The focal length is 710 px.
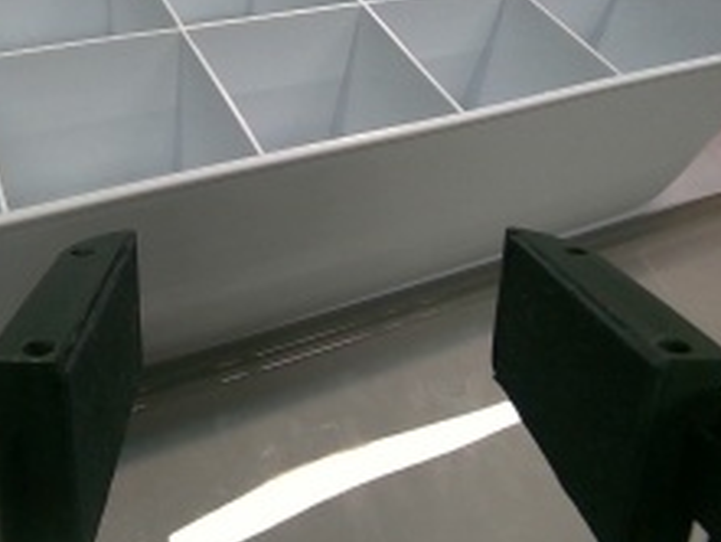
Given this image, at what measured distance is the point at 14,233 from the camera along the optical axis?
11.9 centimetres

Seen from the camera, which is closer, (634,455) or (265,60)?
(634,455)

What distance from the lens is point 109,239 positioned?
0.305ft

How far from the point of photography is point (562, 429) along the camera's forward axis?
9.1 centimetres

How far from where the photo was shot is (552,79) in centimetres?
25.3

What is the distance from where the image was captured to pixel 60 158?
0.21m

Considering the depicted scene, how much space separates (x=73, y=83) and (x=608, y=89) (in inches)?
5.61

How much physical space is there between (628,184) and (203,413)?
0.514ft

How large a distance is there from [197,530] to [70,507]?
0.347 feet

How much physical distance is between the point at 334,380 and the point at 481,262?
68 mm

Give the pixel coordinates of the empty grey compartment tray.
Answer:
[207,60]

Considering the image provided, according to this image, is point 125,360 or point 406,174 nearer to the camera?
point 125,360

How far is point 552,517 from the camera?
0.635ft

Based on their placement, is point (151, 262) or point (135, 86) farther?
point (135, 86)

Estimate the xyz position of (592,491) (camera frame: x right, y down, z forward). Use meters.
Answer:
(0.025, 0.025, 0.086)

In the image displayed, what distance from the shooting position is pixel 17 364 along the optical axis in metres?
0.06

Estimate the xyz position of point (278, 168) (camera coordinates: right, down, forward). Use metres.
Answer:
(-0.017, -0.021, 0.143)

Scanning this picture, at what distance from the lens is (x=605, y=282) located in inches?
3.52
